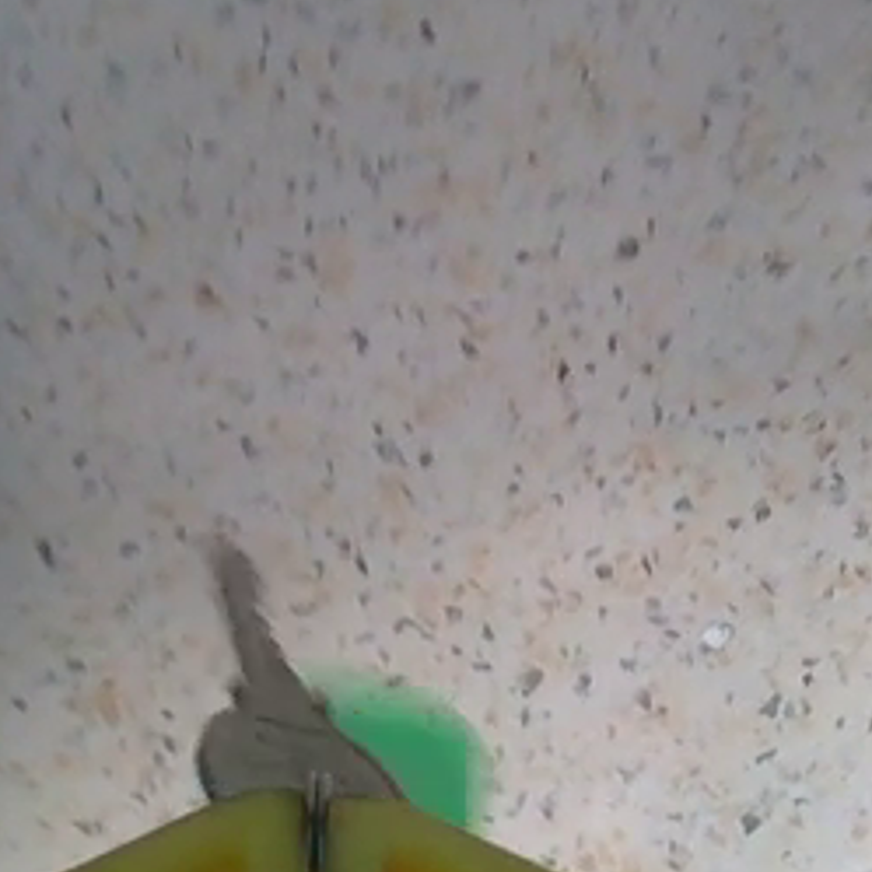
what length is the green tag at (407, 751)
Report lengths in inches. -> 1.0
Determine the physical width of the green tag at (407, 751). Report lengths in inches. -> 0.5
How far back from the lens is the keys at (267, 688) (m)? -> 0.208
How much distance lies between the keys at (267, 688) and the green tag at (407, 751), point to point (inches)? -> 0.9
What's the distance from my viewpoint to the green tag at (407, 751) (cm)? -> 20.8
